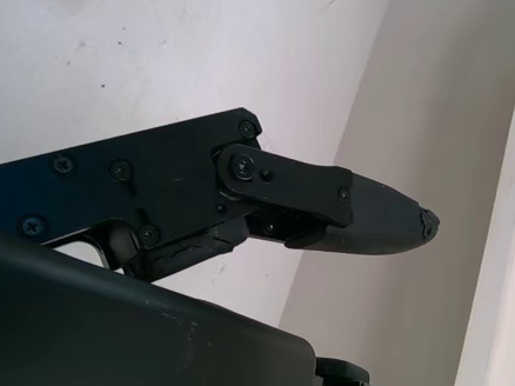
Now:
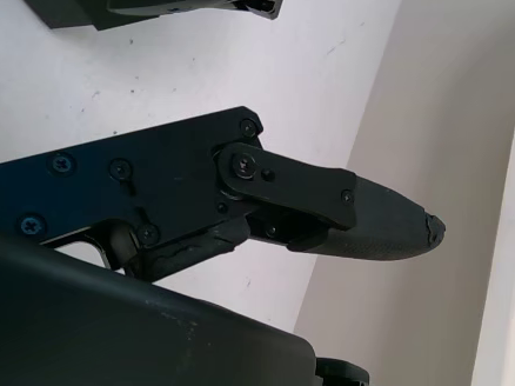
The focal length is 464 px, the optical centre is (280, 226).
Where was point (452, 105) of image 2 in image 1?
[457, 61]
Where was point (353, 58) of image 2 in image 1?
[353, 10]
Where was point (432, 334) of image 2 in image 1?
[431, 293]
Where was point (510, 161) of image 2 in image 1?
[514, 119]
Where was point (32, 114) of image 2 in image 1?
[15, 66]
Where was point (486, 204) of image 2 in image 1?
[489, 163]
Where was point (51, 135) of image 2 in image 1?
[36, 89]
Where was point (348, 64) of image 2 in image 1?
[348, 17]
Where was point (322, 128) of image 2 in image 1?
[321, 85]
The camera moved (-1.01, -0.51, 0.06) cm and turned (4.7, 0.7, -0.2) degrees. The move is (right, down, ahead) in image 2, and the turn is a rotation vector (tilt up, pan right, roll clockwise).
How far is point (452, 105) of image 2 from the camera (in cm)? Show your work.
In image 1: (457, 61)
Lens distortion: small
Corrected for the turn = (457, 61) rotated by (-4.7, -0.7, 0.2) degrees = (447, 104)
Parallax in x = 447 − 452 = -5 px, too small to triangulate
Depth by eye ≈ 110.9 cm
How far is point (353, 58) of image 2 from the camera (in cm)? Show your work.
In image 1: (353, 10)
Lens distortion: small
Corrected for the turn = (353, 10) rotated by (-4.7, -0.7, 0.2) degrees = (346, 55)
Parallax in x = 346 − 353 = -7 px, too small to triangulate
Depth by eye ≈ 70.6 cm
